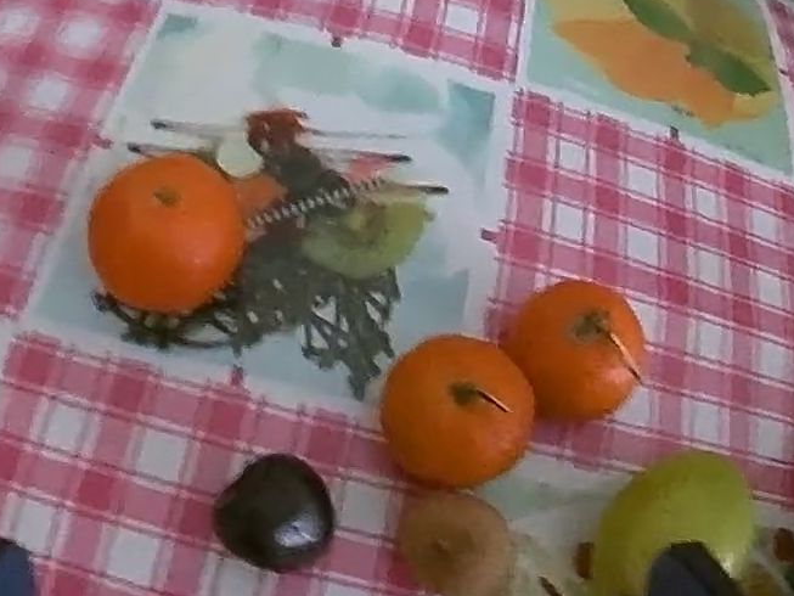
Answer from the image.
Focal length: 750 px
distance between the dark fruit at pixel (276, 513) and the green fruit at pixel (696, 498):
100 millimetres
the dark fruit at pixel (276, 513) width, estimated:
26 millimetres
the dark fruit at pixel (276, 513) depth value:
161 millimetres
